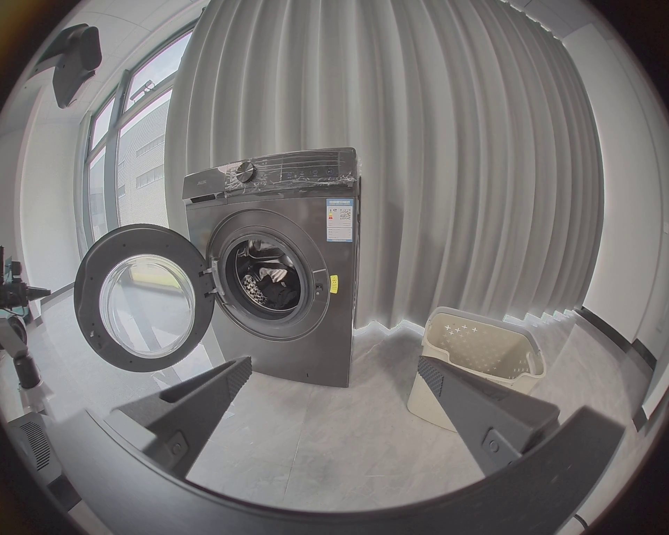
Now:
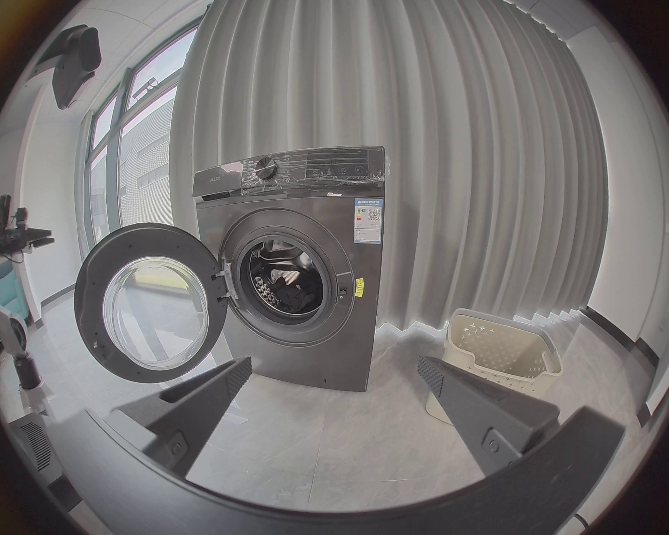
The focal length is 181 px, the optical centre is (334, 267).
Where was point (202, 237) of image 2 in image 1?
[191, 236]
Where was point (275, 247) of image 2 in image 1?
[263, 246]
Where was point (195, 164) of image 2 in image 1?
[189, 166]
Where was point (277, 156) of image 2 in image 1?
[256, 160]
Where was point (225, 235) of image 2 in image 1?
[211, 235]
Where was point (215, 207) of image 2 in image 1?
[202, 208]
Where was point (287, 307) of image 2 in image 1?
[272, 304]
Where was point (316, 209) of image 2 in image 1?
[291, 209]
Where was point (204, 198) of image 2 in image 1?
[192, 200]
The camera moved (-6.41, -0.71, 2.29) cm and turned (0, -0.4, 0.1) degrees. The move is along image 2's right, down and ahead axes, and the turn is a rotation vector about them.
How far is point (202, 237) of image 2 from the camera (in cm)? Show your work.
Same point in image 1: (191, 236)
Lens distortion: too large to triangulate
Depth by eye ≈ 52.1 cm
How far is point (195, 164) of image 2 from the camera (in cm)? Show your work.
Same point in image 1: (189, 166)
Lens distortion: too large to triangulate
Depth by eye ≈ 79.3 cm
